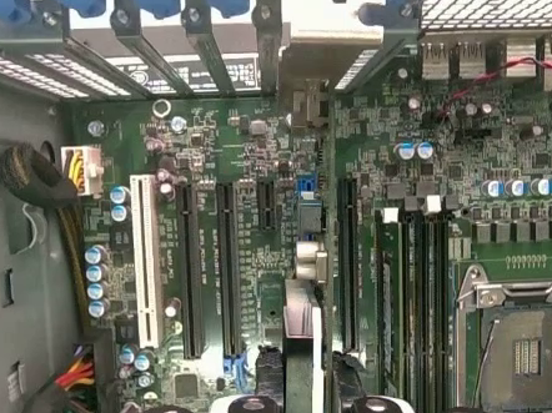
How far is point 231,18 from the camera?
14.0cm

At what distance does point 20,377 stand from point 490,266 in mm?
228

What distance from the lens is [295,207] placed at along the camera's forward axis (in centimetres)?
25.3

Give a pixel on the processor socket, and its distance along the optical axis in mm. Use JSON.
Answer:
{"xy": [527, 346], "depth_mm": 258}

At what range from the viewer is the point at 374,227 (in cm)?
25.2

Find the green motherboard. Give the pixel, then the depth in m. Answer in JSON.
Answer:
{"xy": [483, 220], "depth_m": 0.255}

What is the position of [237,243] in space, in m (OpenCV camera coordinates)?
(-0.020, 0.019, 0.254)

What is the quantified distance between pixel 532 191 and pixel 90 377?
24.0cm

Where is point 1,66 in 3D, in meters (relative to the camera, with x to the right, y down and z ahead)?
(-0.093, -0.048, 0.168)

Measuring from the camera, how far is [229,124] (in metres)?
0.251

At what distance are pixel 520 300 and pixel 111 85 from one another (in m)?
0.229

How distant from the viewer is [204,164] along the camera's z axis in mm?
252

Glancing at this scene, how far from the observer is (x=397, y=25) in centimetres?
14.2

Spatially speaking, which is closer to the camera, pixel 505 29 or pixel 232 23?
pixel 232 23

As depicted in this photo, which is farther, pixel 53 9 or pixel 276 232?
pixel 276 232

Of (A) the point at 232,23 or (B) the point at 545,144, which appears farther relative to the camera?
(B) the point at 545,144

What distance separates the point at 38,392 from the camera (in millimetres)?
203

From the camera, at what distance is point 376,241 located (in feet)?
0.828

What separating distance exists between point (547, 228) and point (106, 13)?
229 millimetres
